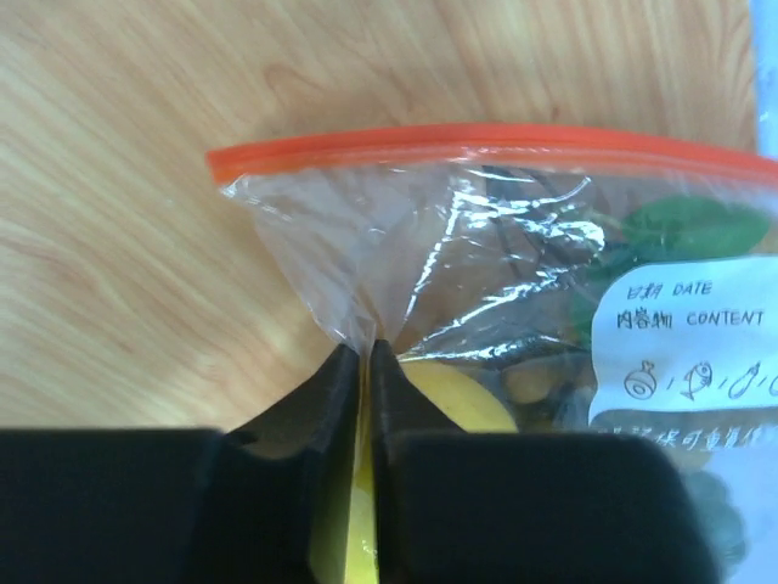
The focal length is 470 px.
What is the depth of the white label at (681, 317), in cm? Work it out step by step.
Real span: about 5.1 cm
Edge pixels: (677, 263), (689, 410)
Span in the image = sqrt((689 - 677)^2 + (410 - 263)^2) = 147 px
Depth = focal length * real span / span in the image = 470 * 5.1 / 147 = 16.3 cm
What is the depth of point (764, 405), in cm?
16.1
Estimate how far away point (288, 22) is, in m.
0.125
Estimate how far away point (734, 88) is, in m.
0.210
